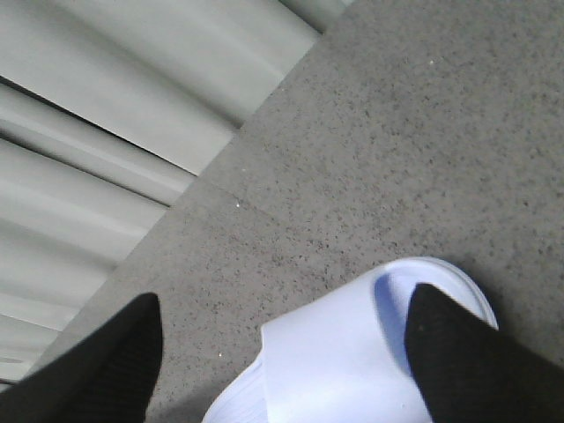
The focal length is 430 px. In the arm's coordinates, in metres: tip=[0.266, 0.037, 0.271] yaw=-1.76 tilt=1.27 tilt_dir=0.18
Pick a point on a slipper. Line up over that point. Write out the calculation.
Slipper: at (331, 365)
Spot straight below the gripper: (551, 416)
Error right in the image ≈ -0.079 m
Error up in the image ≈ 0.037 m
Image right, in the arm's axes = (cos(yaw), sin(yaw)) = (cos(-1.76), sin(-1.76)) = (-0.188, -0.982)
Image up, in the arm's axes = (-sin(yaw), cos(yaw)) = (0.982, -0.188)
Move = error right · image right + error up · image up = -0.079 · (-0.188, -0.982) + 0.037 · (0.982, -0.188) = (0.051, 0.071) m
Target = tip + move = (0.266, 0.037) + (0.051, 0.071) = (0.317, 0.108) m
Length of the move = √(0.051² + 0.071²) = 0.087 m
Already lined up (within 0.02 m)? 0.087 ≥ 0.02, so no
